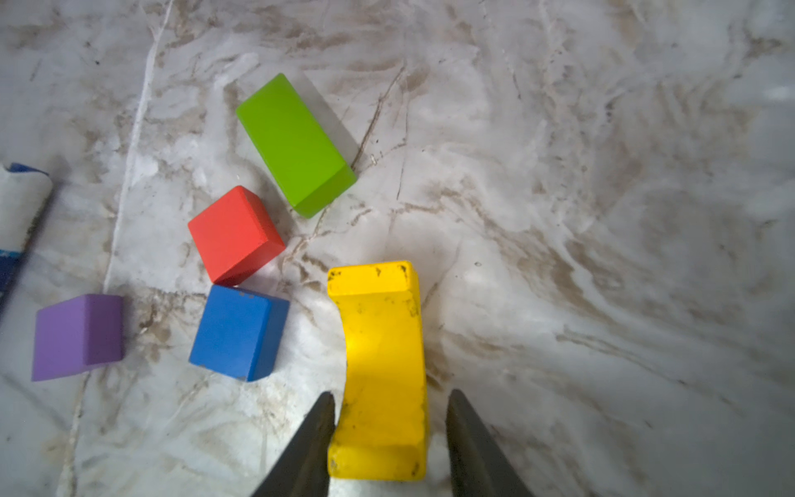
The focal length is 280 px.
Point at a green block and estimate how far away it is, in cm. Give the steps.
Location: (307, 166)
Opposite edges: (267, 165), (321, 127)
Size in pixels = √((321 − 267)² + (165 − 127)²) = 66 px
Physical size ≈ 2.9 cm
Distance = focal length × physical size / size in pixels = 280 × 2.9 / 66 = 12.3 cm
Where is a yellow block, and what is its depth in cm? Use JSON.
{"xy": [379, 440], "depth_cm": 8.1}
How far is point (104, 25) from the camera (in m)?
0.189
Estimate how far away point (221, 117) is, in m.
0.154
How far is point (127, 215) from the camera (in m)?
0.151
